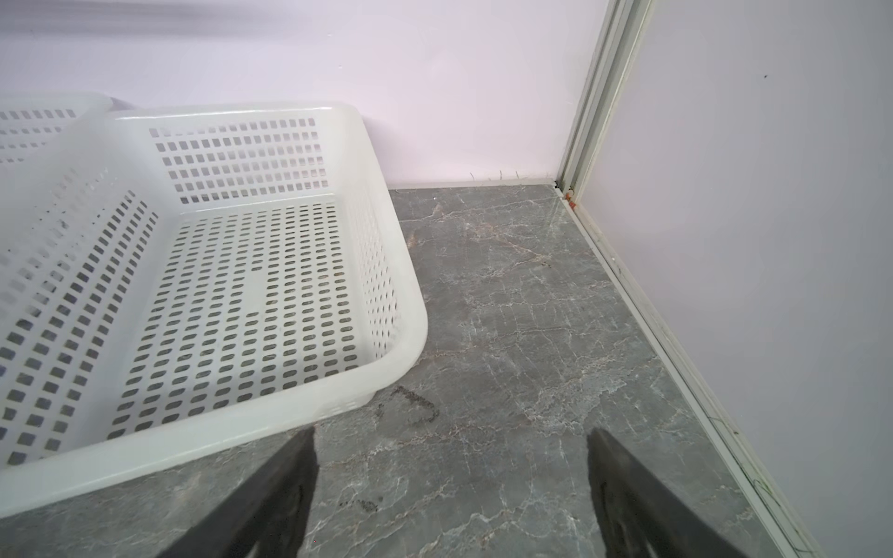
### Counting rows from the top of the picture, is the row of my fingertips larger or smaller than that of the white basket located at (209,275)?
Larger.

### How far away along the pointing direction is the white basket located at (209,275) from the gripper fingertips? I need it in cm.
21.8

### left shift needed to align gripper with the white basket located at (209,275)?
Yes.

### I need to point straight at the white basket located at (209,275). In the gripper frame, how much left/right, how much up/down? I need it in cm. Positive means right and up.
[-24.0, -6.0]

